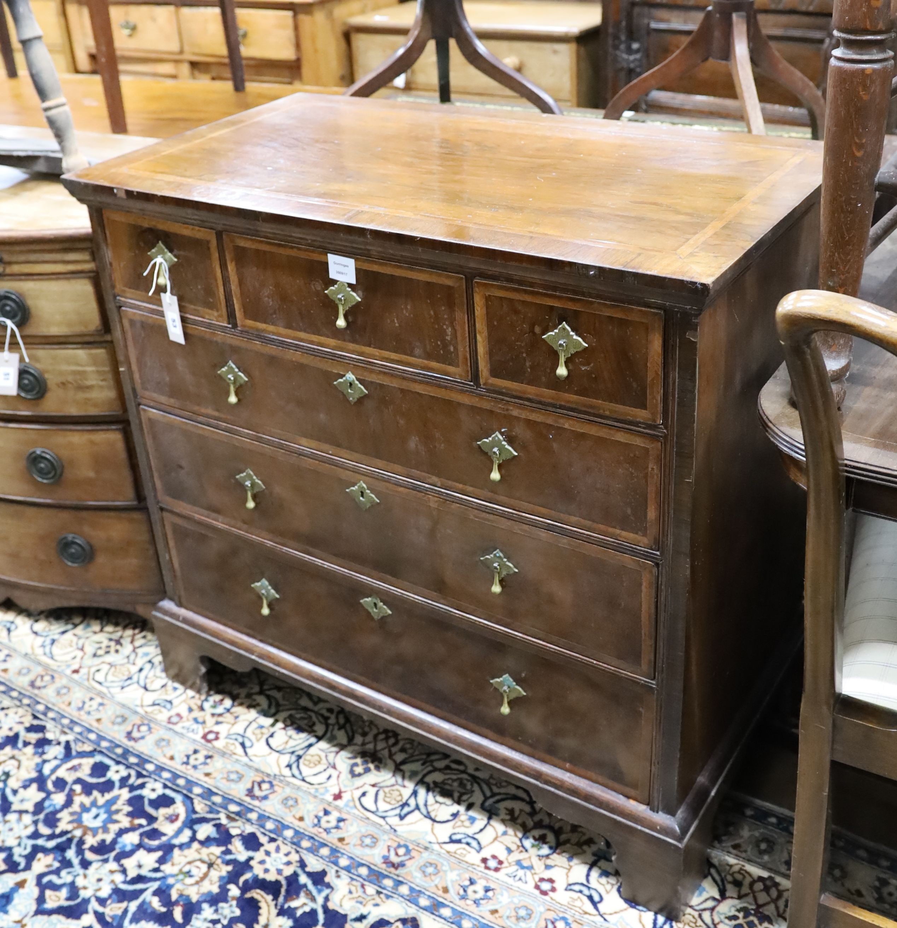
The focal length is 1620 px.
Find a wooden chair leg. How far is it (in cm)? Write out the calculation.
Location: (787, 77)
Edge pixels: (749, 30), (825, 132)
Apparent size = √((825 − 749)² + (132 − 30)²) = 127 px
Actual size ≈ 23.3 cm
Depth = focal length × actual size / apparent size = 1620 × 23.3 / 127 = 297.2 cm
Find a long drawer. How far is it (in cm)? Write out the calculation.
Location: (408, 429)
Edge pixels: (129, 351), (657, 496)
Apparent size = √((657 − 129)² + (496 − 351)²) = 548 px
Actual size ≈ 74.2 cm
Depth = focal length × actual size / apparent size = 1620 × 74.2 / 548 = 219.4 cm
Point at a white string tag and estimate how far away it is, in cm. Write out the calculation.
Location: (166, 300)
Edge pixels: (154, 258), (180, 344)
Apparent size = √((180 − 154)² + (344 − 258)²) = 90 px
Actual size ≈ 13.1 cm
Depth = focal length × actual size / apparent size = 1620 × 13.1 / 90 = 235.8 cm
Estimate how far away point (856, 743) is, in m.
1.954
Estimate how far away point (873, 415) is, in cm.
189.3
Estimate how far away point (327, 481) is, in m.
2.351
